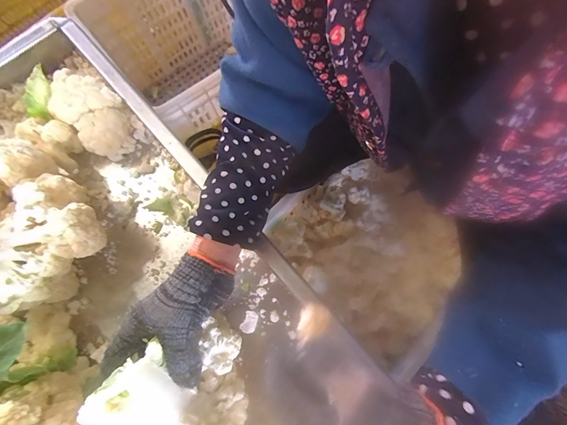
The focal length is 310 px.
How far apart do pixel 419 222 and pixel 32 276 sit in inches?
22.41

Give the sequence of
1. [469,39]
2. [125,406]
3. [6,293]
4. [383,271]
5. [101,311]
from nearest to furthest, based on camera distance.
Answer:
[469,39] < [125,406] < [6,293] < [101,311] < [383,271]

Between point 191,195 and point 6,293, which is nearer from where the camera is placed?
point 6,293

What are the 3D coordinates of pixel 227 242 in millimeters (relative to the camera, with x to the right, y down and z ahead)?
(-55, 32, 323)

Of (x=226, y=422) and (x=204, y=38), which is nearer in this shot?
(x=226, y=422)

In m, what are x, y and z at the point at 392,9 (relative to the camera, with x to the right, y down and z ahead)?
(0.054, -0.099, 0.153)

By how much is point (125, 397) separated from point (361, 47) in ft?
1.040

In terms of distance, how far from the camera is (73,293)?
0.438 m

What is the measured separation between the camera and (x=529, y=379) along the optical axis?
0.679 ft

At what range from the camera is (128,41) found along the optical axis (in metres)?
0.911

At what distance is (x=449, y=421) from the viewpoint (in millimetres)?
195

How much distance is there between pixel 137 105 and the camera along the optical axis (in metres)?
0.454

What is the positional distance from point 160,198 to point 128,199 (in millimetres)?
47

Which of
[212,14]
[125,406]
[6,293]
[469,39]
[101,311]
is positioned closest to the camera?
[469,39]

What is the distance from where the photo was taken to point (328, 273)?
546 millimetres

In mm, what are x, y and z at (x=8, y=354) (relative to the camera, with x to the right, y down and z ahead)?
(-255, 134, 311)

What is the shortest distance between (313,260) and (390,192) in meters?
0.197

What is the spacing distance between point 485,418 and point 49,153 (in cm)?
57.6

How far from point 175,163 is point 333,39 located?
365 millimetres

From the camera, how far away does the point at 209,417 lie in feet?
0.928

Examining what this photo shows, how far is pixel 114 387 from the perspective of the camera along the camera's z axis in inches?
10.59

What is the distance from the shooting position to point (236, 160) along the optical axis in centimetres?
34.0

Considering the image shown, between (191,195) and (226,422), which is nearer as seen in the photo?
(226,422)
